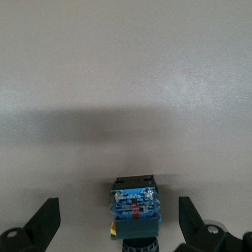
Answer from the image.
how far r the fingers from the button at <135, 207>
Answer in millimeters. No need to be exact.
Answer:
19 mm
